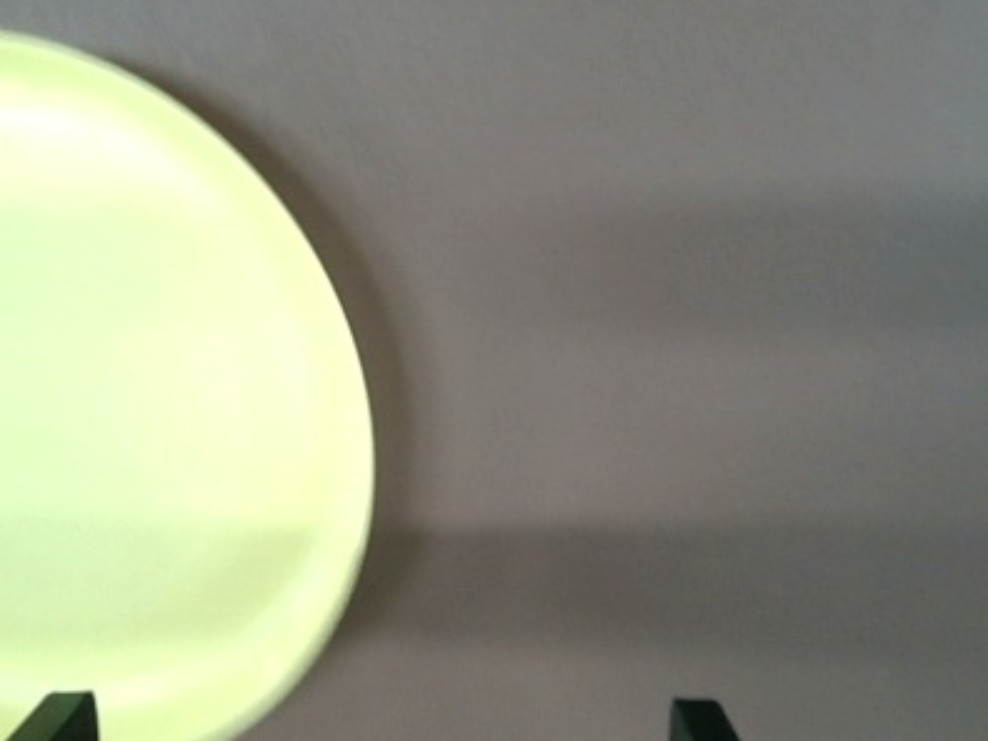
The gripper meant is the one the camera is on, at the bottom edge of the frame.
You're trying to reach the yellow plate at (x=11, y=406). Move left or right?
left
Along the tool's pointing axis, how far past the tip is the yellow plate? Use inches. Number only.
3.3
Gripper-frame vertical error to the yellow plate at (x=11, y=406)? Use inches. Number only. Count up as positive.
1.6
